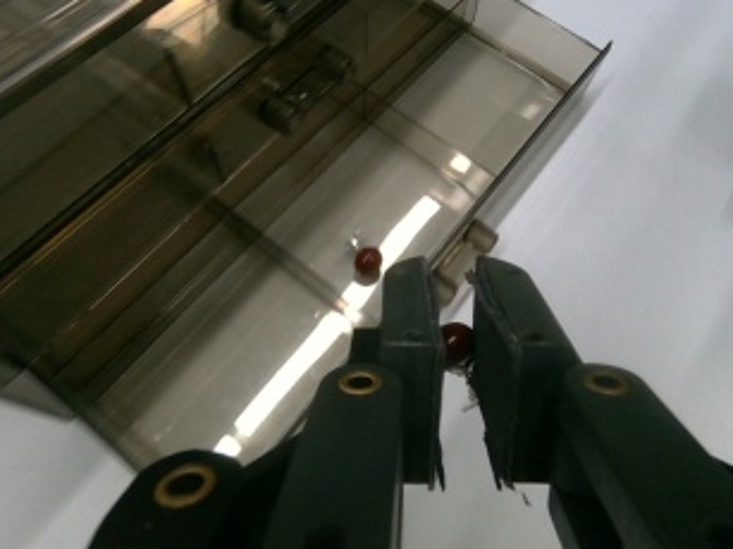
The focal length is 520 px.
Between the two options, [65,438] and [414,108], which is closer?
[65,438]

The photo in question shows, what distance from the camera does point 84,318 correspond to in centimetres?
14.7

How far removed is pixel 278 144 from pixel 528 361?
0.418 feet

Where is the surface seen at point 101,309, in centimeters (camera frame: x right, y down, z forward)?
(-7.4, 1.0, 15.0)

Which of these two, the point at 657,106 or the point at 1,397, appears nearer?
the point at 1,397

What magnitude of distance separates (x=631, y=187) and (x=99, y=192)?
0.193m

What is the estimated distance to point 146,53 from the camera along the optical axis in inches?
4.42

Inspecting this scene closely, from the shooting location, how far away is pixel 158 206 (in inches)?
5.67

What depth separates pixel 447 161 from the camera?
21.1 cm

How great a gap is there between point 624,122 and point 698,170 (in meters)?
0.037

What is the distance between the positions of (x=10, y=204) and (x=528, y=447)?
10.7 cm

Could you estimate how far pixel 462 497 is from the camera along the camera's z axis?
0.526 ft

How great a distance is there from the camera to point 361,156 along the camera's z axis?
211mm

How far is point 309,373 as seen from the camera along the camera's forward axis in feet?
0.574

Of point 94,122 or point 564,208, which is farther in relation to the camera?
point 564,208

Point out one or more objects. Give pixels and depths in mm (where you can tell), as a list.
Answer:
- small red bead (459, 337)
- lowest drawer (285, 297): 185 mm

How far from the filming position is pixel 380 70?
0.202 metres

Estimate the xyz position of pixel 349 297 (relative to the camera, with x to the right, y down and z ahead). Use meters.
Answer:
(-0.006, 0.008, 0.186)
